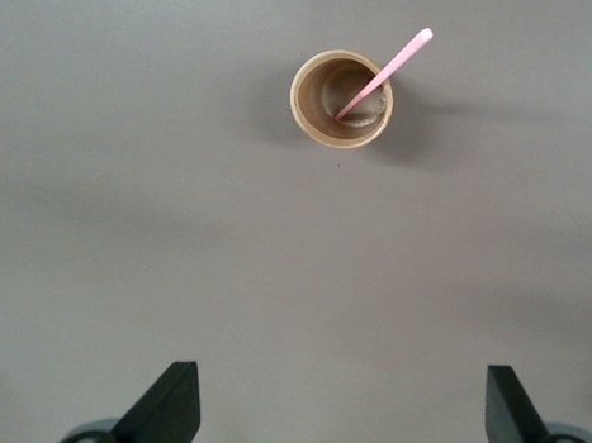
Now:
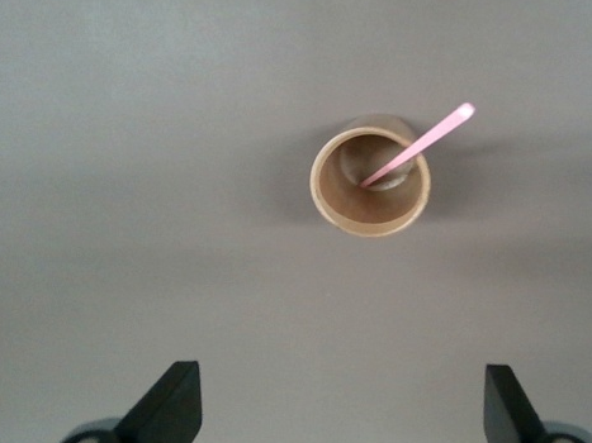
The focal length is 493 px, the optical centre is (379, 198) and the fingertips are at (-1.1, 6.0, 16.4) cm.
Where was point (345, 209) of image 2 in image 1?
[316, 124]
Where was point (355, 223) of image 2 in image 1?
[322, 134]
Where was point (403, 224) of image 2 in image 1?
[362, 142]
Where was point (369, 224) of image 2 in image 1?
[334, 138]
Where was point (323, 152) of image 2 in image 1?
[307, 66]
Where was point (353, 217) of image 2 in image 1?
[321, 130]
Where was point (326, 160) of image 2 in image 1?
[308, 75]
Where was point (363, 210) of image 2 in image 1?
[331, 131]
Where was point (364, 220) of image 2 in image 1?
[331, 135]
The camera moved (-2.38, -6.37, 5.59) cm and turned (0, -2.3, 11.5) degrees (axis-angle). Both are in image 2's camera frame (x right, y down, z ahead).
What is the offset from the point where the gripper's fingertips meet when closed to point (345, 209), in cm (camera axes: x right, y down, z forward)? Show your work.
Same point in image 1: (316, 124)
Lens distortion: small
With the camera's turn undone = (316, 124) rotated by (0, 2.3, -11.5) degrees = (322, 136)
Parallax in y = 136 - 209 = -73 px
Pixels from centre = 136 - 198 = -62 px
Depth = (focal length · move down - pixels from centre · move ahead) / parallax = (493 · (-6.37) - (-62) · 5.59) / (-73) = (-3140.41 - (-346.58)) / (-73) = -2793.83 / (-73) = 38.3 cm
Right of the camera = (x - centre x) · depth / focal length = (345 - 379) · 38.3 / 493 = -2.6 cm
Down from the camera = (y - centre y) · depth / focal length = (209 - 198) · 38.3 / 493 = 0.9 cm
Offset = (right, down, depth) - fingertips = (-2.6, 0.9, 38.3) - (-1.1, 6.0, 16.4) = (-1.5, -5.1, 21.9) cm
Would the fingertips close on that exact spot? no
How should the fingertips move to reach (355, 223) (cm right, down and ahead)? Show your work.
Same point in image 1: (322, 134)
Lens distortion: small
With the camera's turn undone = (322, 134) rotated by (0, 2.3, -11.5) degrees = (330, 145)
Parallax in y = 145 - 223 = -78 px
Pixels from centre = 145 - 198 = -53 px
Depth = (focal length · move down - pixels from centre · move ahead) / parallax = (493 · (-6.37) - (-53) · 5.59) / (-78) = (-3140.41 - (-296.27)) / (-78) = -2844.14 / (-78) = 36.5 cm
Right of the camera = (x - centre x) · depth / focal length = (355 - 379) · 36.5 / 493 = -1.8 cm
Down from the camera = (y - centre y) · depth / focal length = (223 - 198) · 36.5 / 493 = 1.9 cm
Offset = (right, down, depth) - fingertips = (-1.8, 1.9, 36.5) - (-1.1, 6.0, 16.4) = (-0.7, -4.1, 20.1) cm
Would the fingertips close on that exact spot? no
